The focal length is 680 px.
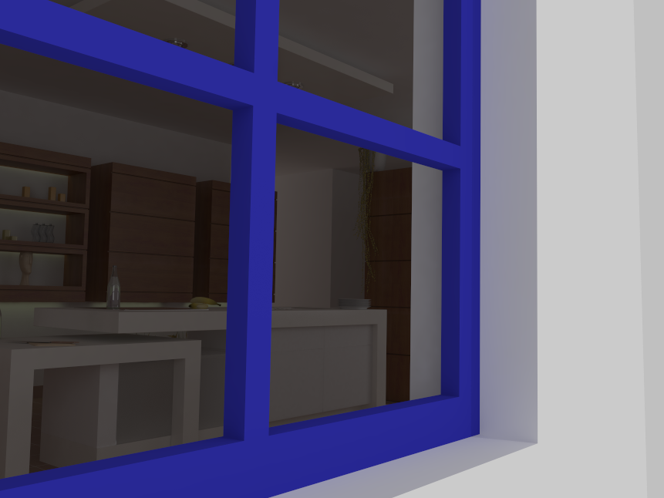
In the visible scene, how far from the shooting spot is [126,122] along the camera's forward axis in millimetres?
6414

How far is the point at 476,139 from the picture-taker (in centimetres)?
97

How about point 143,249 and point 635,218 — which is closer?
point 635,218

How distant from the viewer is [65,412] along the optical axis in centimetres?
347

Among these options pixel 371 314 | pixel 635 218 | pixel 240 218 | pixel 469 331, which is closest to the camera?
pixel 240 218

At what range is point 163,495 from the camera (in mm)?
547

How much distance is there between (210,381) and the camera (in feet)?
12.5

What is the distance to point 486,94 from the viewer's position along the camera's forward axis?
0.97 meters

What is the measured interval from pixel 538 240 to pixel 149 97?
523 centimetres

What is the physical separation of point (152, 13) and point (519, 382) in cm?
327

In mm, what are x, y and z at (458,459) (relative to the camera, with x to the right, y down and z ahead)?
(148, 246, 799)

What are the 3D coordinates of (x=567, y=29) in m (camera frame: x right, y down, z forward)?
(0.35, -0.33, 1.02)

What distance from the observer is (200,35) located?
3902 millimetres

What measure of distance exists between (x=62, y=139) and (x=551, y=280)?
5.73 meters

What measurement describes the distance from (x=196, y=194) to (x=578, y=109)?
6087 millimetres

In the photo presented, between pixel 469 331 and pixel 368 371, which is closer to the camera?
pixel 469 331

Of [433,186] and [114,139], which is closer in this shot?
[433,186]

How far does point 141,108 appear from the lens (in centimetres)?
600

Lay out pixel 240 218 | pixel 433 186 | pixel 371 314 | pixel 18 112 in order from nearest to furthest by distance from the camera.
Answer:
pixel 240 218 < pixel 433 186 < pixel 371 314 < pixel 18 112

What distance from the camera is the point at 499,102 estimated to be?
958mm

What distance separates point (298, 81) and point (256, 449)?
4294 millimetres

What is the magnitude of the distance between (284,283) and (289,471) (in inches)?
335

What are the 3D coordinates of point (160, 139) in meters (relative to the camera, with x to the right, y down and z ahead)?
(-1.68, -1.07, 6.71)
